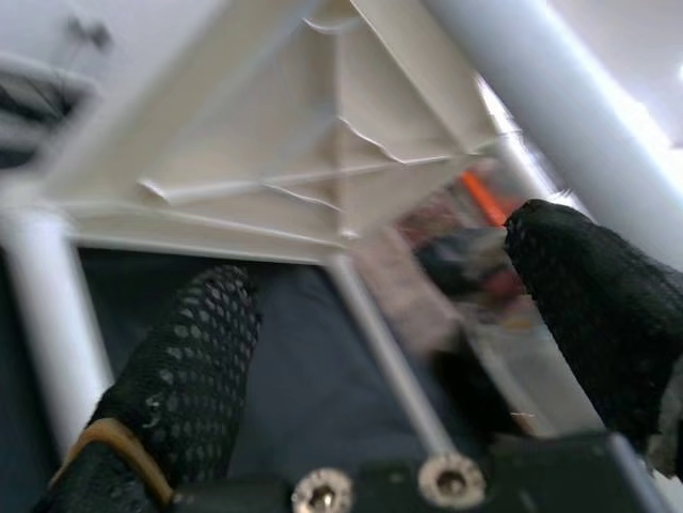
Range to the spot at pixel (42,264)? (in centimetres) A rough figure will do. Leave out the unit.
28
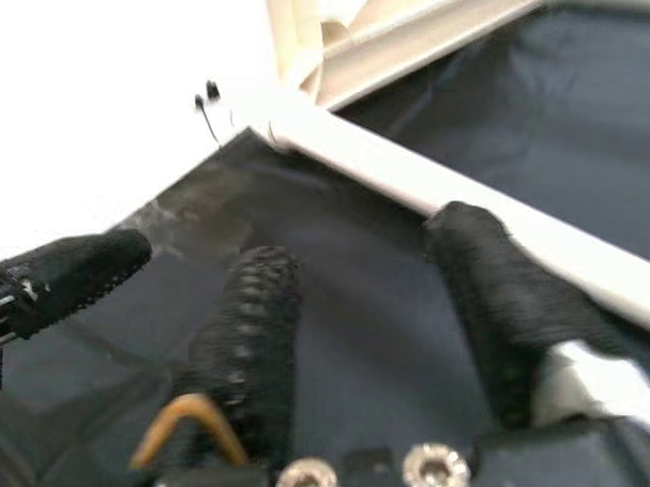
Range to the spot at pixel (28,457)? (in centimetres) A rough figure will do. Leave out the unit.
19
